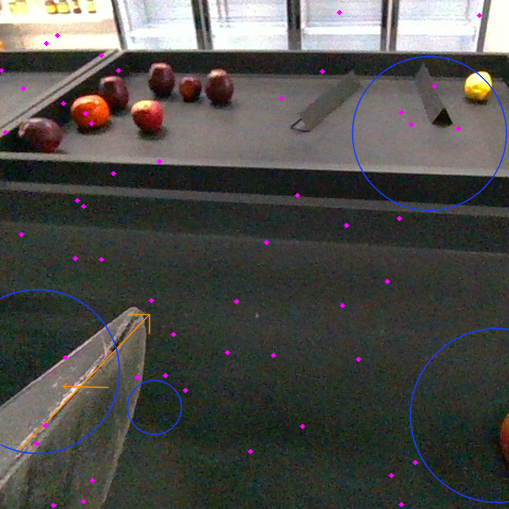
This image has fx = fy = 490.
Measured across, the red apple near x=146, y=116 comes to 2.7 inches.
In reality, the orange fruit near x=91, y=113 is 3.2 inches wide.
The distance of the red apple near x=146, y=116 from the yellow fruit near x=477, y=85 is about 31.2 inches.
